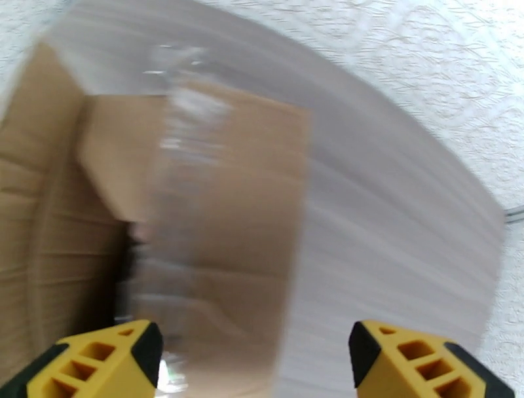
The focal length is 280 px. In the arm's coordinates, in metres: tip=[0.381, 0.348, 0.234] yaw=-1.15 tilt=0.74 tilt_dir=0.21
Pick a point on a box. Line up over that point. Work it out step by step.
Box: pixel (53, 188)
Spot straight below the gripper: (252, 322)
Gap right in the image ~ -0.104 m
Gap up in the image ~ 0.059 m
Image right, in the arm's axes = (cos(yaw), sin(yaw)) = (cos(-1.15), sin(-1.15)) = (0.408, -0.913)
Image up, in the arm's axes = (-sin(yaw), cos(yaw)) = (0.913, 0.408)
Move = gap right * image right + gap up * image up = -0.104 * (0.408, -0.913) + 0.059 * (0.913, 0.408) = (0.011, 0.119) m
Goal = tip + move = (0.381, 0.348) + (0.011, 0.119) = (0.392, 0.467) m
Length of the move = sqrt(0.011**2 + 0.119**2) = 0.120 m
Already lined up (within 0.02 m)? 0.120 >= 0.02, so no
